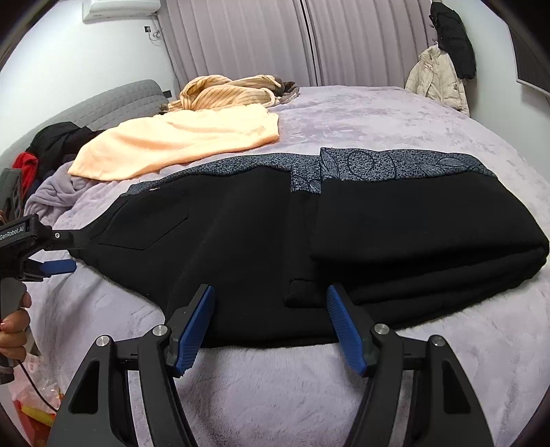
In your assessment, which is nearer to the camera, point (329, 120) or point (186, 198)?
point (186, 198)

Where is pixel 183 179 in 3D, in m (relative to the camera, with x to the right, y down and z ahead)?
(-0.113, -0.072, 0.254)

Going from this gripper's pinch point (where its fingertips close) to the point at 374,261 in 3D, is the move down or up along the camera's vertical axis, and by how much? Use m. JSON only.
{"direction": "up", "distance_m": 0.022}

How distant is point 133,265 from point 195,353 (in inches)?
5.10

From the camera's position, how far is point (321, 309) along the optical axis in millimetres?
112

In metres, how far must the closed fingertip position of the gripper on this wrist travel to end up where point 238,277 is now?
0.024

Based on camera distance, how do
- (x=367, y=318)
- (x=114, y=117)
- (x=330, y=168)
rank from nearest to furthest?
(x=367, y=318) → (x=330, y=168) → (x=114, y=117)

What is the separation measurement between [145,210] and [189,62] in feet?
7.391

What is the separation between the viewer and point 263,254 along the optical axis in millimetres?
147

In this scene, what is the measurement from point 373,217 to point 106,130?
2.655 feet

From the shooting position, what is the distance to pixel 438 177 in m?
0.136

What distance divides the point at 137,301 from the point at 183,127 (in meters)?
0.608

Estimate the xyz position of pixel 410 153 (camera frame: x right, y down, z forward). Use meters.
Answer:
(0.138, -0.079, 0.162)

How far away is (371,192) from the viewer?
0.144m

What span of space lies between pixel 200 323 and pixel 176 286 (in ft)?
0.182

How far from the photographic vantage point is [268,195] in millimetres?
192

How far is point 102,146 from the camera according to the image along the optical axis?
0.478m

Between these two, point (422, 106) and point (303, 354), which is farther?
point (422, 106)

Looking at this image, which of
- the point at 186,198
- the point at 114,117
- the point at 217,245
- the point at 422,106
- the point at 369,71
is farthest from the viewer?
the point at 369,71

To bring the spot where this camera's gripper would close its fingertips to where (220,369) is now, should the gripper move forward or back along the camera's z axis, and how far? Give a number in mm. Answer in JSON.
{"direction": "back", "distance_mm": 30}

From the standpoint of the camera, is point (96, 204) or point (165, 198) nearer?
point (165, 198)

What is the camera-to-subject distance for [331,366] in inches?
3.54

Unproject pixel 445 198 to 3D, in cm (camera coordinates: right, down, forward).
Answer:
(13.2, -2.8, 11.7)

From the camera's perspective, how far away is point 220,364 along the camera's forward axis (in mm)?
101

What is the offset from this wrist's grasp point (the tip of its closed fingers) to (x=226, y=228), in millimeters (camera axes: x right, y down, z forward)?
(-35, -42, 36)

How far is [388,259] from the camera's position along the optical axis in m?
0.102

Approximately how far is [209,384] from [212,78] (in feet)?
3.512
